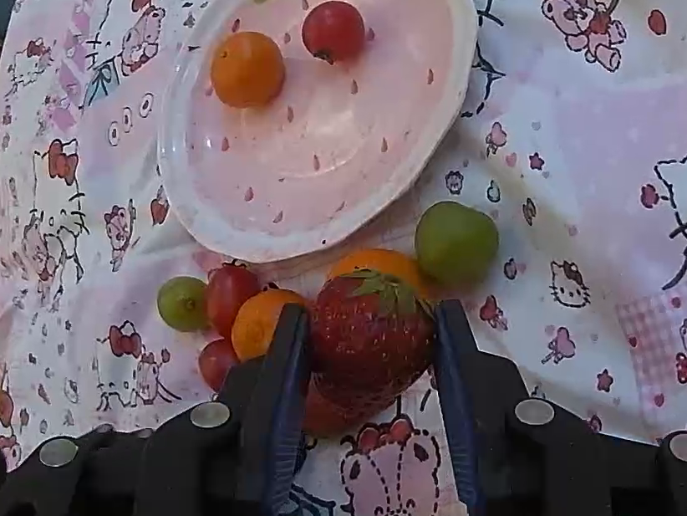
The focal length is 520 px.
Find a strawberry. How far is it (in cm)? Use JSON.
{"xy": [372, 334], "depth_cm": 10.5}
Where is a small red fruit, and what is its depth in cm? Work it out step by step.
Location: (334, 28)
Opposite edges: (302, 32), (365, 32)
Apparent span = 365 - 302 = 63 px
Real span: about 3.3 cm
Distance = focal length * real span / apparent span = 520 * 3.3 / 63 = 27.2 cm
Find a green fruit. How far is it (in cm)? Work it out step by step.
Location: (455, 236)
Opposite edges: (416, 229), (492, 260)
Apparent span = sqrt((492 - 416)^2 + (260 - 229)^2) = 82 px
Real span: about 3.0 cm
Distance = focal length * real span / apparent span = 520 * 3.0 / 82 = 19.0 cm
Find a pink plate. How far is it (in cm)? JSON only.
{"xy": [283, 179], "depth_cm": 27.0}
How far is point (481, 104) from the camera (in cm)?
20.8
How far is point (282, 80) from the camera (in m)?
0.285
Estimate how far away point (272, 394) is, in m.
0.083
